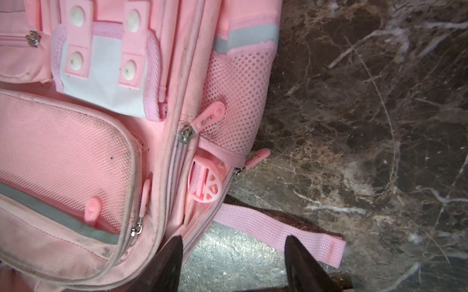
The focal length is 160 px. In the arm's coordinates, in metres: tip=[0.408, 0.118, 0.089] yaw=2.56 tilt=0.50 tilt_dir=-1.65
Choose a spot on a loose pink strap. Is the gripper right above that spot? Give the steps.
Loose pink strap: pixel (266, 227)
Spot straight below the gripper: (249, 202)
Offset right in the picture ≈ 0.016 m
Offset up in the picture ≈ -0.023 m
Picture right, in the arm's axes = (cos(yaw), sin(yaw)) = (cos(2.56), sin(2.56)) = (-0.836, 0.549)
Picture up, in the arm's axes = (-sin(yaw), cos(yaw)) = (-0.549, -0.836)
Move = offset right * picture right + offset up * picture up = 0.016 * (-0.836, 0.549) + (-0.023) * (-0.549, -0.836) = (-0.001, 0.028) m
Goal = tip + move = (0.408, 0.118) + (-0.001, 0.028) = (0.407, 0.146) m
Length of the move = sqrt((-0.001)^2 + 0.028^2) = 0.028 m
Lined up (within 0.02 m)? 0.028 >= 0.02, so no
